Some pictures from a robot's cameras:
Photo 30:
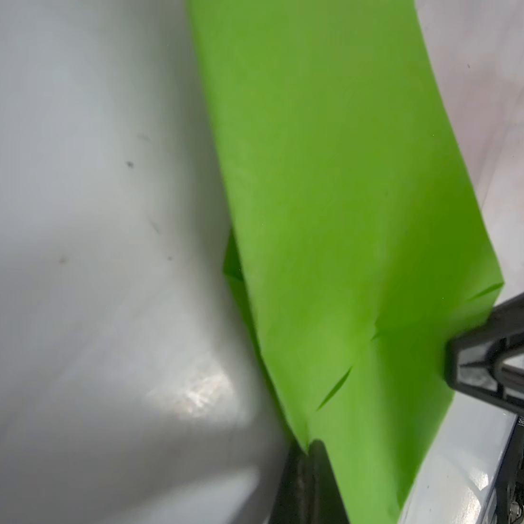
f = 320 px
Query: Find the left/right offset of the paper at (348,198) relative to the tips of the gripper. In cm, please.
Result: Right by 1.2 cm
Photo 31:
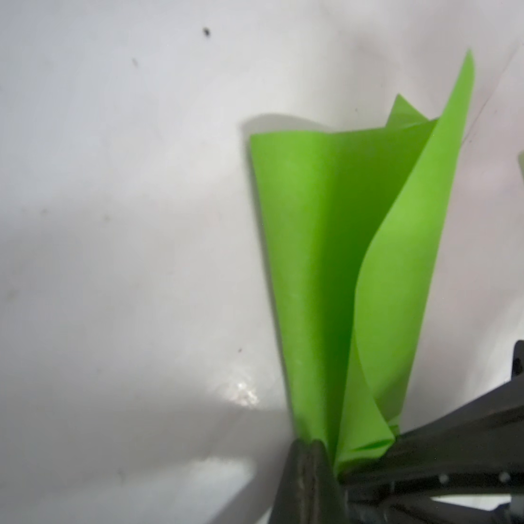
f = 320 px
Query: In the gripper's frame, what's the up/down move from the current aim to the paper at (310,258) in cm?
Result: Up by 5.3 cm
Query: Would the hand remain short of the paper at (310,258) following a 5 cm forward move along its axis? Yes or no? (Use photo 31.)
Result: No
